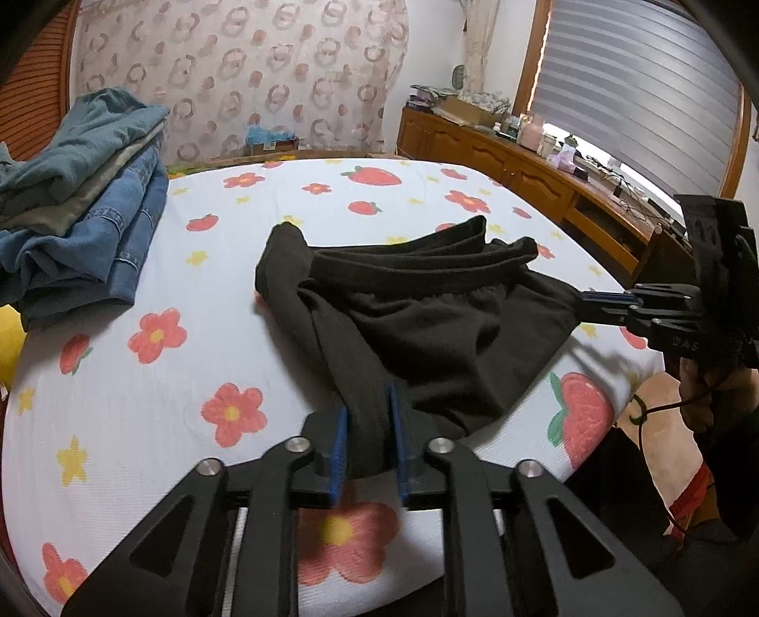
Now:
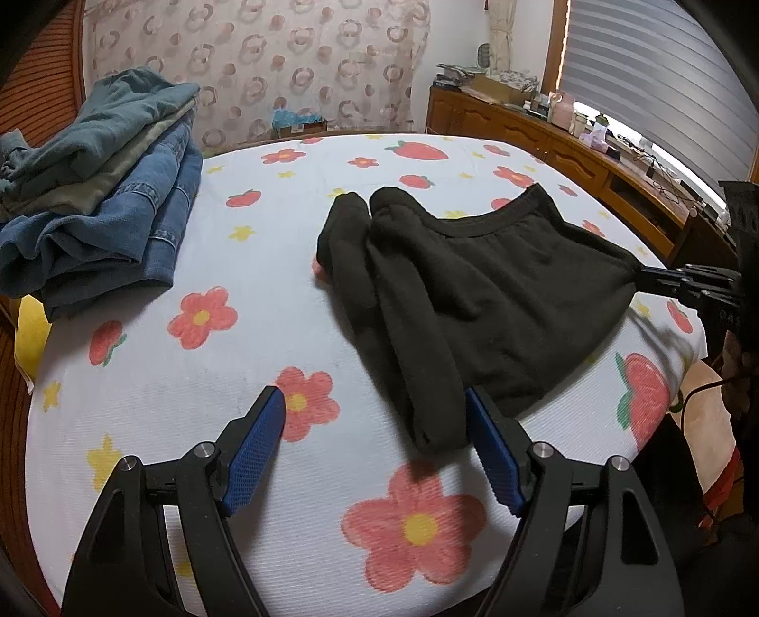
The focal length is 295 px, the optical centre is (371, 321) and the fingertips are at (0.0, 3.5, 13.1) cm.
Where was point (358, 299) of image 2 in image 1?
[291, 326]
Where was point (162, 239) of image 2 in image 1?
[126, 261]
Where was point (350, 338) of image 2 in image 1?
[282, 359]
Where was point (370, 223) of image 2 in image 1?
[304, 256]
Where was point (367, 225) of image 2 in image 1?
[301, 258]
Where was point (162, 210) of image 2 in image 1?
[127, 233]
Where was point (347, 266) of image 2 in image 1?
[282, 295]
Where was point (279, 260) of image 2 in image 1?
[226, 285]
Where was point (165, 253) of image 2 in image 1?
[128, 274]
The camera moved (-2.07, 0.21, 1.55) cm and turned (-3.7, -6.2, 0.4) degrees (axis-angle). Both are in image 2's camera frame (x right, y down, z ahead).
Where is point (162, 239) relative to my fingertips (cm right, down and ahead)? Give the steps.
Match in image 1: (126, 261)
Lens distortion: too large to triangulate
Depth by eye ≈ 14.9 cm
Right of the camera ≈ -13.4 cm
Down from the camera ≈ -5.2 cm
Offset = (right, down, depth) - fingertips = (-13.4, -5.2, 14.9) - (0.0, 3.5, 13.1) = (-13.4, -8.7, 1.8) cm
Would the fingertips close on that exact spot? no
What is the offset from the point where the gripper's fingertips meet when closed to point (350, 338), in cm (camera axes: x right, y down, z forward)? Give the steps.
Match in image 1: (282, 359)
Lens distortion: too large to triangulate
Depth by eye ≈ 13.9 cm
Right of the camera = (x - centre x) · depth / focal length = (350 - 371) · 13.9 / 295 = -1.0 cm
Down from the camera = (y - centre y) · depth / focal length = (338 - 321) · 13.9 / 295 = 0.8 cm
Offset = (right, down, depth) - fingertips = (-1.0, 0.8, 13.9) - (0.0, 3.5, 13.1) = (-1.0, -2.7, 0.8) cm
Would the fingertips close on that exact spot? no
